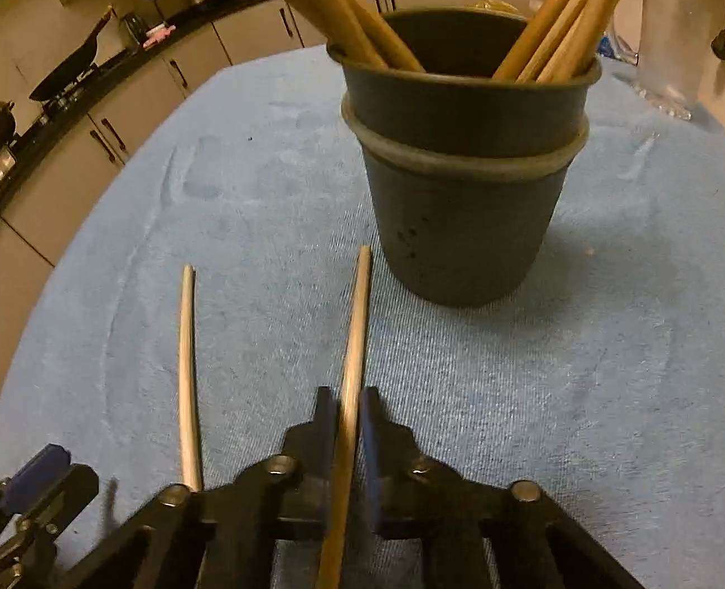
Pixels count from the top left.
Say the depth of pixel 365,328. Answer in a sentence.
The camera sees pixel 365,328 at a depth of 5.7 in.
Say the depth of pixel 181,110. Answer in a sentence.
The camera sees pixel 181,110 at a depth of 14.0 in.
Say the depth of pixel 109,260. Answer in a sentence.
The camera sees pixel 109,260 at a depth of 8.5 in.
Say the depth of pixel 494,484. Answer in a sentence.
The camera sees pixel 494,484 at a depth of 4.1 in.
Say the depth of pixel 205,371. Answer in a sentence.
The camera sees pixel 205,371 at a depth of 5.8 in.
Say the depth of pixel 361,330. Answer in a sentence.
The camera sees pixel 361,330 at a depth of 5.6 in.
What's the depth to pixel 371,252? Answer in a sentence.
The range from the camera to pixel 371,252 is 6.6 in.
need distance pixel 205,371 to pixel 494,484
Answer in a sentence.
Measured in 3D, the distance from pixel 205,371 to pixel 494,484 is 5.3 in.
